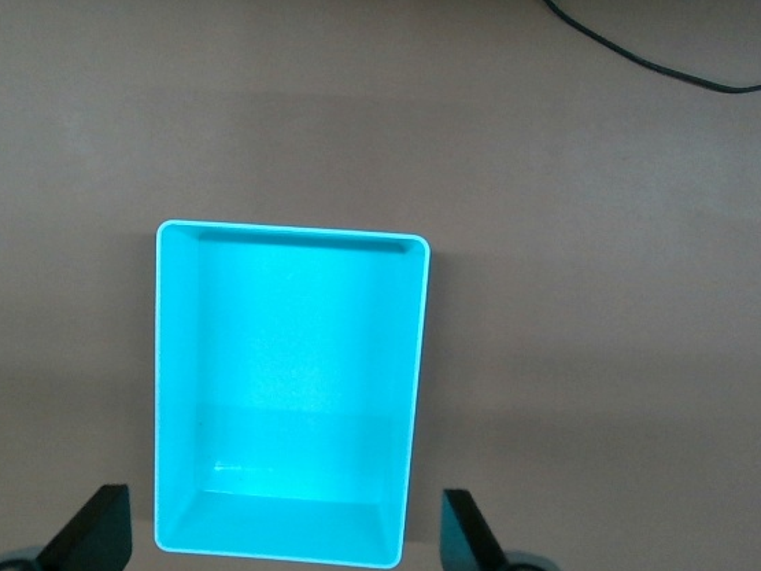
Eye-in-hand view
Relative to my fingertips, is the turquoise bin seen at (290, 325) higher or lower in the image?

Higher

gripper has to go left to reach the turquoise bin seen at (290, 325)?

Yes

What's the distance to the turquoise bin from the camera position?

57.2 cm

